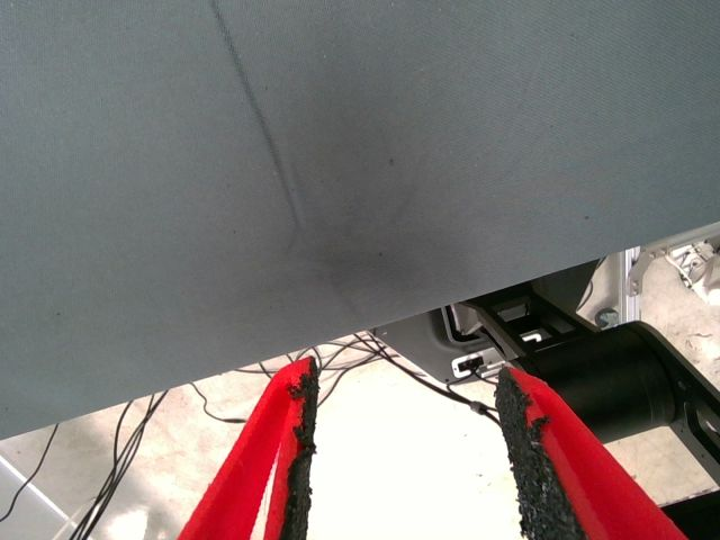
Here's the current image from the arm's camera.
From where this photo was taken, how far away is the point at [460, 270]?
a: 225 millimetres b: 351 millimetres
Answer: a
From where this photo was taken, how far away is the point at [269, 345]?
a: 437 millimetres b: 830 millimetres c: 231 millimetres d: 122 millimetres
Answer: c
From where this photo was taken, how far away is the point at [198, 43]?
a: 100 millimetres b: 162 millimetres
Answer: b
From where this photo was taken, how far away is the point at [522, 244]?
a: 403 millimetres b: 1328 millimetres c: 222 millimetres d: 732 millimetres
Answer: c
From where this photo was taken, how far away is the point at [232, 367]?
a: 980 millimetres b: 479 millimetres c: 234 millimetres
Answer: c
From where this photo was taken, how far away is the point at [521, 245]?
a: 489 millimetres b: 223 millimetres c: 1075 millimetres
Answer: b
